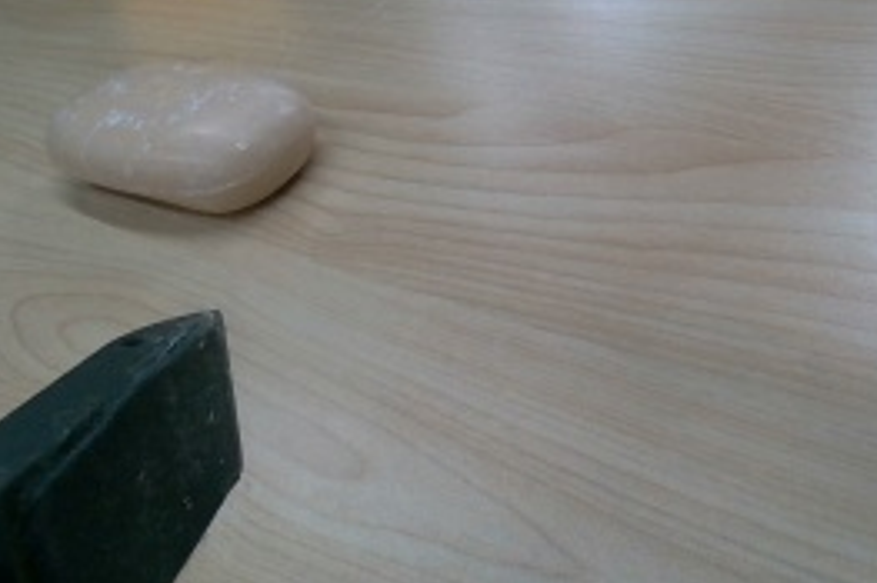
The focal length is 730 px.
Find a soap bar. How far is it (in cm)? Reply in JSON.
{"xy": [188, 134], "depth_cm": 20.5}
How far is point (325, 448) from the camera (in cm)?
15.2
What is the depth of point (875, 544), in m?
0.123
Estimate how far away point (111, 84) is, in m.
0.230
